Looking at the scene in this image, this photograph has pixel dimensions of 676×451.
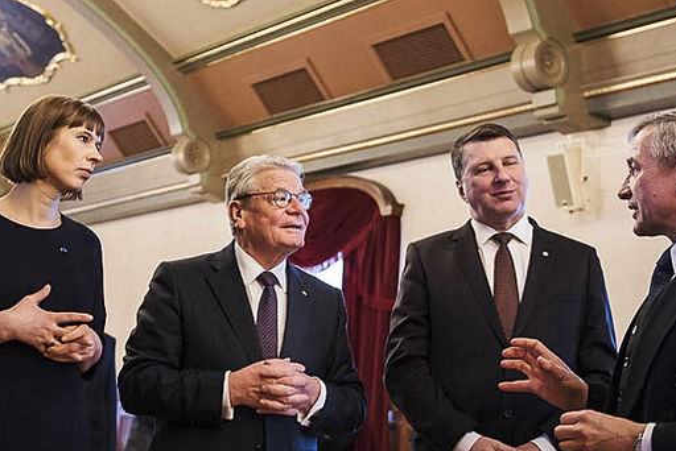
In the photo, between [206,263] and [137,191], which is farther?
[137,191]

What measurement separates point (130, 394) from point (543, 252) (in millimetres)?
1267

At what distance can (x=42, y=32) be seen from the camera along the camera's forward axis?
35.8 ft

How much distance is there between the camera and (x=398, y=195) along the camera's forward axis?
8979mm

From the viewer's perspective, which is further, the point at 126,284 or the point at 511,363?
the point at 126,284

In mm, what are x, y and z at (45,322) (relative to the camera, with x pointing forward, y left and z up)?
(2319, 684, -228)

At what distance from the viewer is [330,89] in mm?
9314

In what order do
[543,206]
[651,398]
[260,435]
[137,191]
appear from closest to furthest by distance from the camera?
[651,398], [260,435], [543,206], [137,191]

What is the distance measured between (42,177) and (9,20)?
9.11 metres

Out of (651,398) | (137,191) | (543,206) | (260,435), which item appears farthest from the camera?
(137,191)

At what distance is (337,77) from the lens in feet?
30.0

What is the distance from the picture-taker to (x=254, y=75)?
385 inches

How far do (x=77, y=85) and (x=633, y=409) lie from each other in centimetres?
1011

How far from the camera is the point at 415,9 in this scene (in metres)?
8.10

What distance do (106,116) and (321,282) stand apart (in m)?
8.86

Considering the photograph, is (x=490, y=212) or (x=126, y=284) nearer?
(x=490, y=212)

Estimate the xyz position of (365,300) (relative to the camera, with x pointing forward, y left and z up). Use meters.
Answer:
(8.96, -0.23, -0.65)

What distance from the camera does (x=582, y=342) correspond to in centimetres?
304

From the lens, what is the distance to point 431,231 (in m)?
8.59

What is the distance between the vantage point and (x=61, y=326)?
236 centimetres

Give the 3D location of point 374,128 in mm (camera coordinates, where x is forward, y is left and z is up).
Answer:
(8940, -319, 863)

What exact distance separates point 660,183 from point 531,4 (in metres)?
4.92

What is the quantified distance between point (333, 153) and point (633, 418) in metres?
7.15
